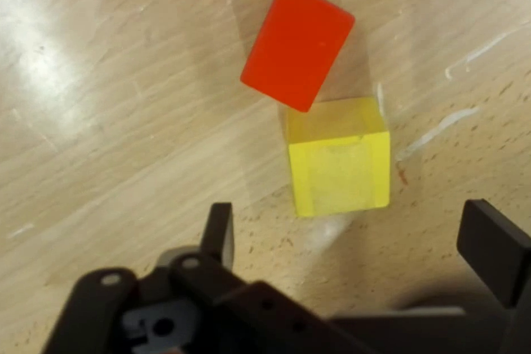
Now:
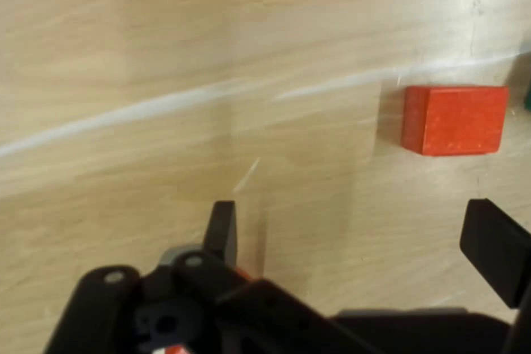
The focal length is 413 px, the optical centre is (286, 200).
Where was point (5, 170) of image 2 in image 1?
out of view
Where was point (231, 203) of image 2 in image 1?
moved
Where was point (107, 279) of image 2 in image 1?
on the gripper
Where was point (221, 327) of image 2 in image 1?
on the gripper
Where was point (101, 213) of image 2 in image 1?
out of view
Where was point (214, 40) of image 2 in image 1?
out of view
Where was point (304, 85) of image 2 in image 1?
out of view
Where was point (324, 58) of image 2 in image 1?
out of view
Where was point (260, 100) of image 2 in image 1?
out of view
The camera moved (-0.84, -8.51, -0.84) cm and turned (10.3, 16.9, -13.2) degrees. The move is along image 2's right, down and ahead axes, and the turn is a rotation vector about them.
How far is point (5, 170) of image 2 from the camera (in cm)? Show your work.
In image 1: out of view, so can't triangulate
Estimated depth ≈ 16.7 cm
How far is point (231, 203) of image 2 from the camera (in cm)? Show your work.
In image 1: it moved, so can't triangulate
Estimated depth ≈ 15.2 cm
